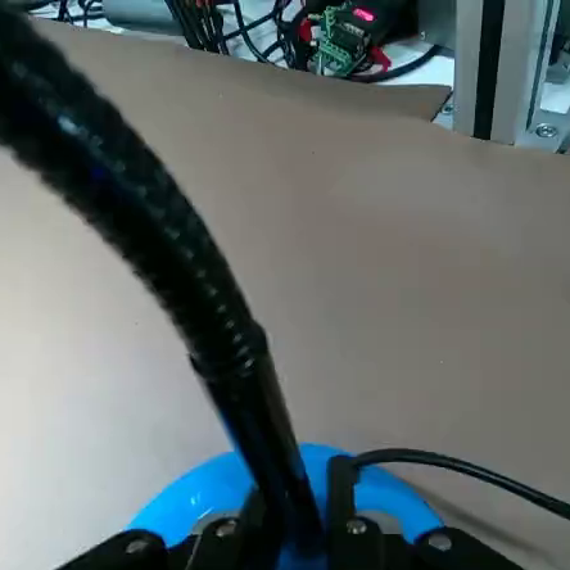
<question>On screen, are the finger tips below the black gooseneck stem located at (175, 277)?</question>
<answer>Yes.</answer>
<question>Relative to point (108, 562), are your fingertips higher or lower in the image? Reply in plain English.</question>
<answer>In the image, the fingertips appear higher than point (108, 562).</answer>
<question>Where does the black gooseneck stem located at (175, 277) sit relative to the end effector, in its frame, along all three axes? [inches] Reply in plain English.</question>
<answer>0.4 inches left, 2.7 inches up and 3.7 inches back in the hand's frame.</answer>
